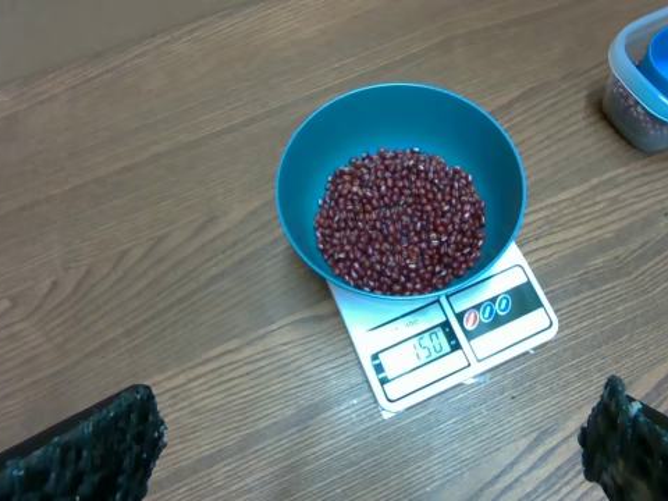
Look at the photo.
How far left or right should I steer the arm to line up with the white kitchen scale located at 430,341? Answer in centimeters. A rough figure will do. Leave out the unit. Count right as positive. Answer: 4
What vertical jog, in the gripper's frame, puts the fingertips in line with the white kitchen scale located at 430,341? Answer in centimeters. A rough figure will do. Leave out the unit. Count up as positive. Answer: -14
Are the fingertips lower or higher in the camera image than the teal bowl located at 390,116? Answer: lower
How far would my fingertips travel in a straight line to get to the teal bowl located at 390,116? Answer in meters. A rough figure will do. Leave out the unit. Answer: 0.30
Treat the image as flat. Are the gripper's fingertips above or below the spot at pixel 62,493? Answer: above
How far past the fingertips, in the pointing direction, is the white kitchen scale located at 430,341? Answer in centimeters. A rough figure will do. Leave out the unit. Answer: 21
